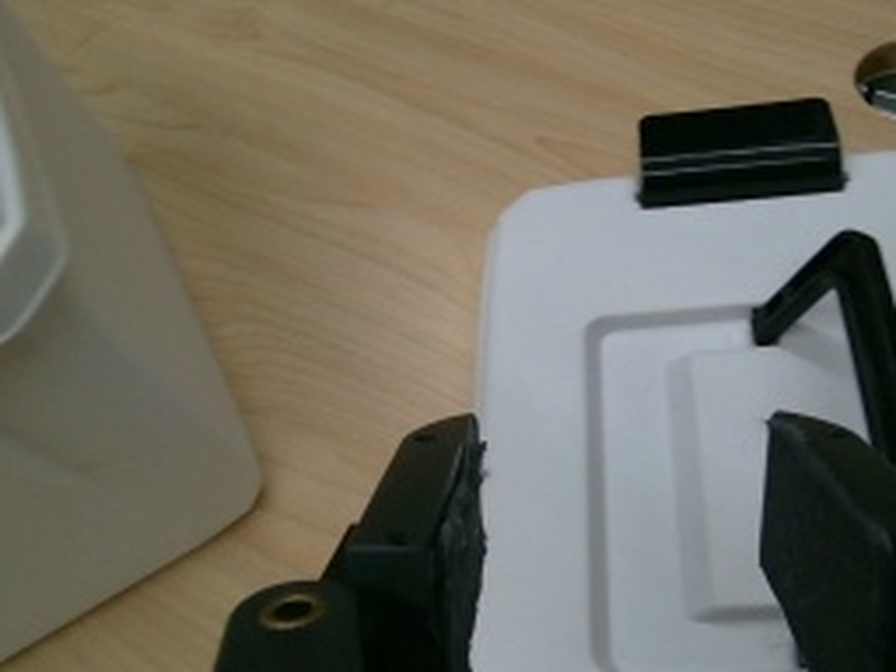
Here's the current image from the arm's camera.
Longest visible extent of the black latch at 736,148? I need it in meters.
=> 0.063
Find the depth of the black latch at 736,148. I need it in meters.
=> 0.250
Give me the width of the black latch at 736,148, please. I need it in meters.
=> 0.032
